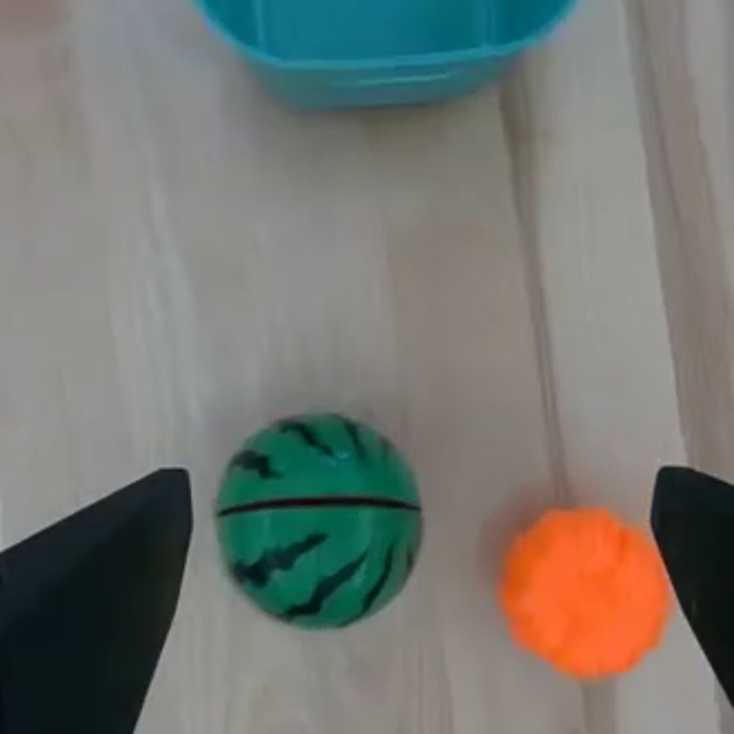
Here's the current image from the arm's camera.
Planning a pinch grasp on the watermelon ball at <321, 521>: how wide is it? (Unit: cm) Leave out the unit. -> 5.7
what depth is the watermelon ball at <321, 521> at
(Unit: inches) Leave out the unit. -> 7.4
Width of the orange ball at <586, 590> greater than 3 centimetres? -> Yes
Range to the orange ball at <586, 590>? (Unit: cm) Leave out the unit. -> 21.0
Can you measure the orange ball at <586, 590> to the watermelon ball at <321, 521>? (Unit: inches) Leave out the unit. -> 3.3
